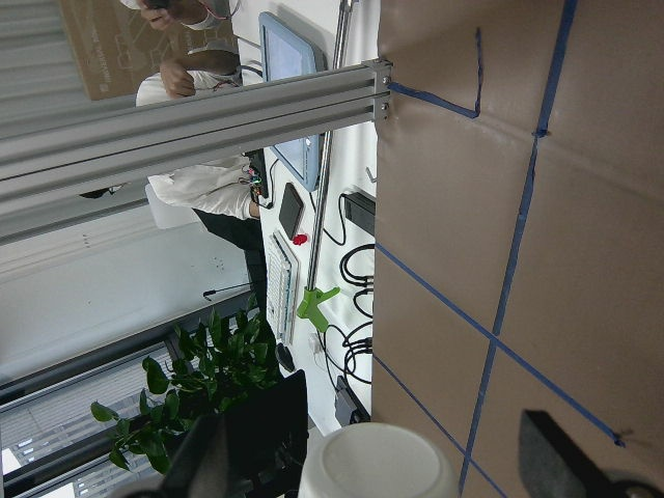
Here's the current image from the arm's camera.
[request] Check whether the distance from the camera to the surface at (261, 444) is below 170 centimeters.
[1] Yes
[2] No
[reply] 1
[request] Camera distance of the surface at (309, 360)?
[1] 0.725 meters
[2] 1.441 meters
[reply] 2
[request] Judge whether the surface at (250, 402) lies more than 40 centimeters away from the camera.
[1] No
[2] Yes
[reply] 2
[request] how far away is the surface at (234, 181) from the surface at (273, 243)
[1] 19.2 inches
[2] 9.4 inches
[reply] 1
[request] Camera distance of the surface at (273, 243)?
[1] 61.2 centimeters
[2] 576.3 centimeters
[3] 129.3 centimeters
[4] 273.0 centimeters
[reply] 3
